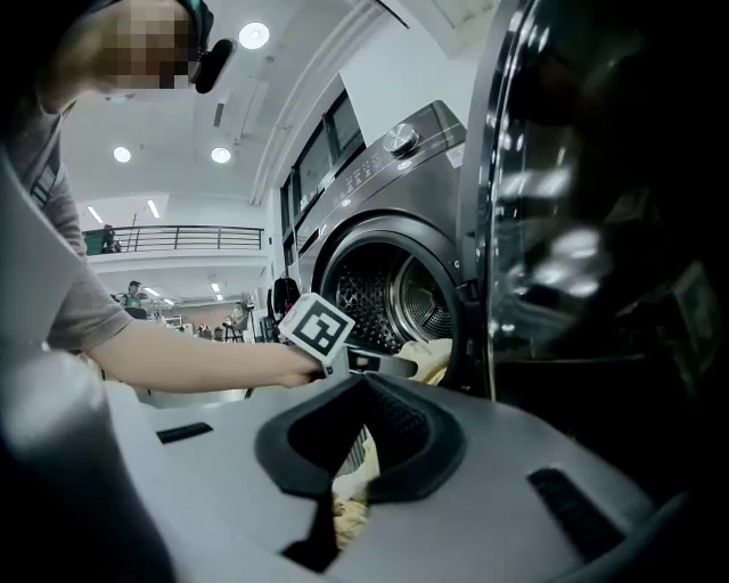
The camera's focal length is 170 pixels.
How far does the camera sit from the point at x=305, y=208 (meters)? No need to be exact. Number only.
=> 3.1
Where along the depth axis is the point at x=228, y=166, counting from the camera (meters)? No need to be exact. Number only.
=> 3.5
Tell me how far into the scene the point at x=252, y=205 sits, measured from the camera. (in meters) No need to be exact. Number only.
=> 5.0
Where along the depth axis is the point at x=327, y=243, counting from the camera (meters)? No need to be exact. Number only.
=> 0.4
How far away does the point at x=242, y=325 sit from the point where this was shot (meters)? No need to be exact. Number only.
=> 2.8
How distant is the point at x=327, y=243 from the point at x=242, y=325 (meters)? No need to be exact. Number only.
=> 3.4
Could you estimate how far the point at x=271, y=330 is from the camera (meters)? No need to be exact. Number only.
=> 3.6
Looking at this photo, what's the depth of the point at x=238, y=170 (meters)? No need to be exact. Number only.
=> 3.8
